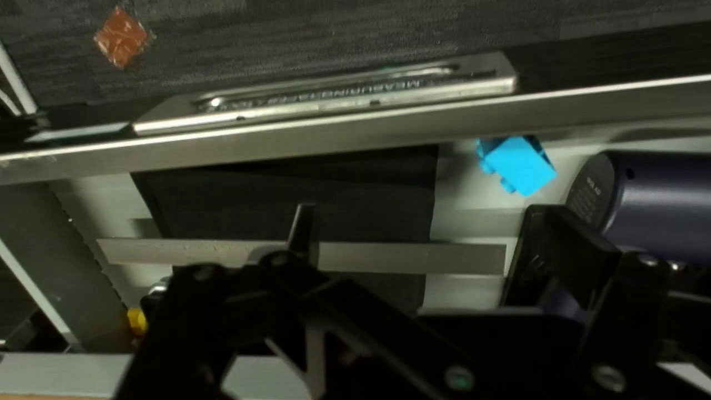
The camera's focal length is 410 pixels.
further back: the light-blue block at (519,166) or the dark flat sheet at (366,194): dark flat sheet
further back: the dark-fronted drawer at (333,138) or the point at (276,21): point at (276,21)
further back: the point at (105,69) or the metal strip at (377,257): point at (105,69)
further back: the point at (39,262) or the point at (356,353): point at (39,262)
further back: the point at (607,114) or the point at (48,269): point at (48,269)
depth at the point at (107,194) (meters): 0.335
